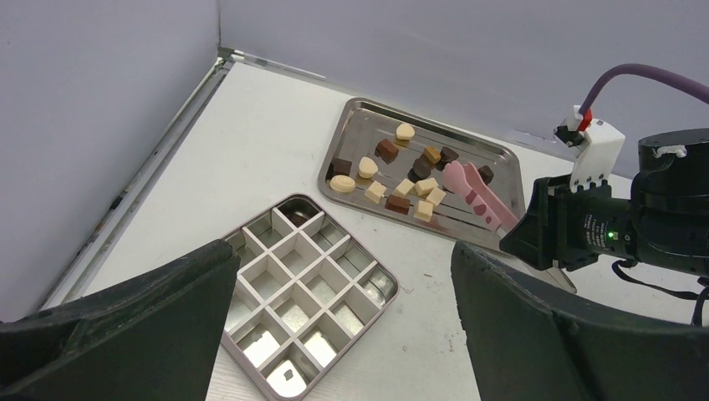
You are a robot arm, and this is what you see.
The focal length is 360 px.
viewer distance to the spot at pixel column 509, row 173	67.7cm
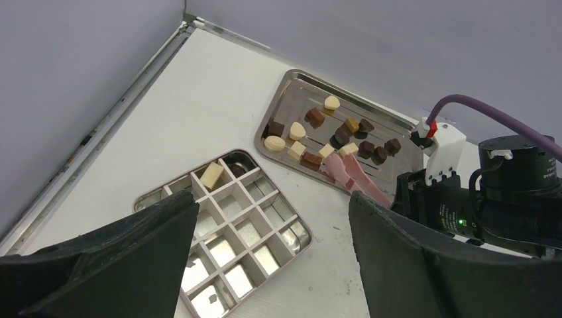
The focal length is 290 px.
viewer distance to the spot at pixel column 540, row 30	52.9cm
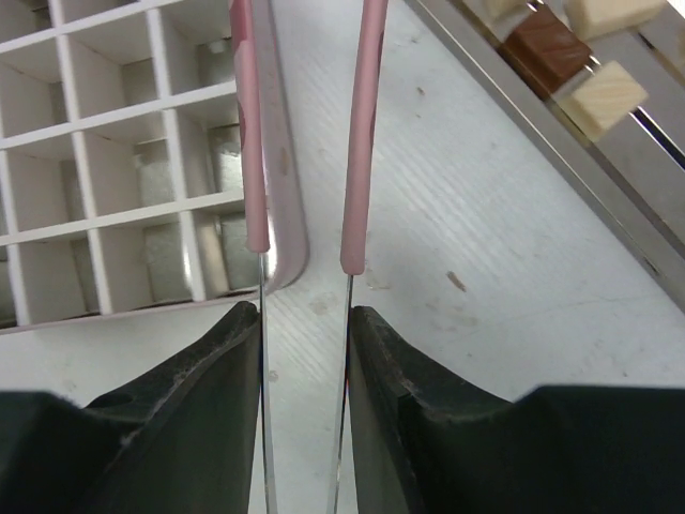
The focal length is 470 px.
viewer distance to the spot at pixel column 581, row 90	21.5cm
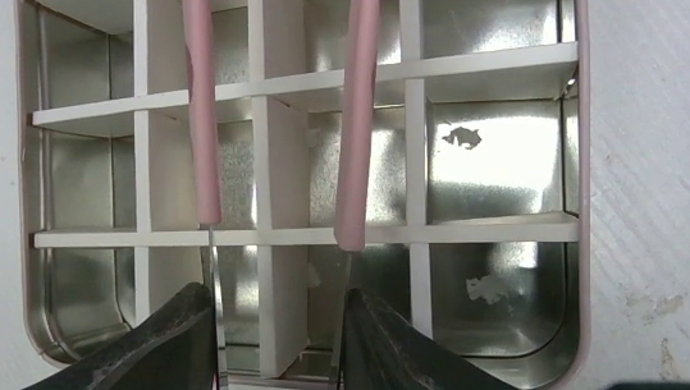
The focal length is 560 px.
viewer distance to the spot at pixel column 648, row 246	19.1cm
